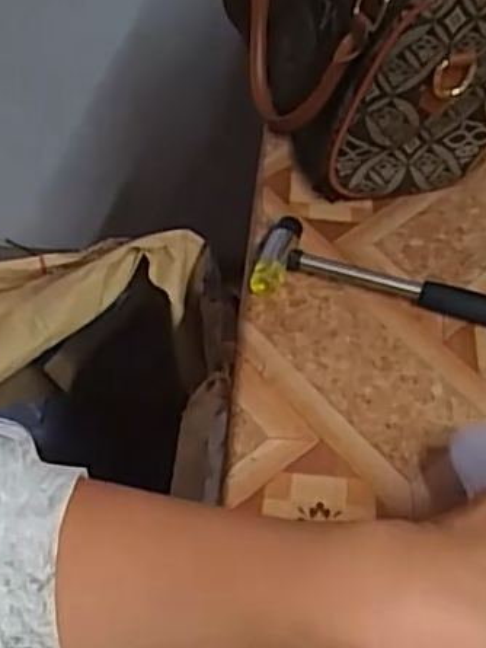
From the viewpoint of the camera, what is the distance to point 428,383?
1.578 ft

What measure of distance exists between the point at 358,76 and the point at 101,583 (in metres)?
0.365

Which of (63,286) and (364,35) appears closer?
(364,35)

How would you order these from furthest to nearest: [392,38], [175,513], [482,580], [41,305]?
[41,305]
[392,38]
[175,513]
[482,580]

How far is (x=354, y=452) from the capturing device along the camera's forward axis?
1.469 ft

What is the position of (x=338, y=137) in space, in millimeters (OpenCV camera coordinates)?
(63, -122, 553)

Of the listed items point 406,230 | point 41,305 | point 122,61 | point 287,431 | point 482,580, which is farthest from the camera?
point 122,61

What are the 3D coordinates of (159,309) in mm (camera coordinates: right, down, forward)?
(-105, -18, 1063)

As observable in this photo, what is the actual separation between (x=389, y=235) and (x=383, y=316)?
82mm

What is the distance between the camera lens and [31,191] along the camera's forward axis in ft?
6.122

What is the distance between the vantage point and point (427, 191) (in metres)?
0.598

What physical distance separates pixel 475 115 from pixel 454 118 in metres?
0.015

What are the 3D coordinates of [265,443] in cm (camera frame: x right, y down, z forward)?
(1.2, 6.4, 44.7)

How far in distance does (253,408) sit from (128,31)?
50.90 inches

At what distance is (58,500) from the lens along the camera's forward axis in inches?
12.82

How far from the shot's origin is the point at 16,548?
12.40 inches

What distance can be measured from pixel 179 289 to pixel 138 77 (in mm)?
1085

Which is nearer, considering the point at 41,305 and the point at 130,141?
the point at 41,305

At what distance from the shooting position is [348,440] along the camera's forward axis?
0.454m

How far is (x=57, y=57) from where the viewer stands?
5.546 ft

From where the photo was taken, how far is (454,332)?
20.19 inches

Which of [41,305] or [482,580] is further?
[41,305]

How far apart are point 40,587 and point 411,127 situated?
0.382m
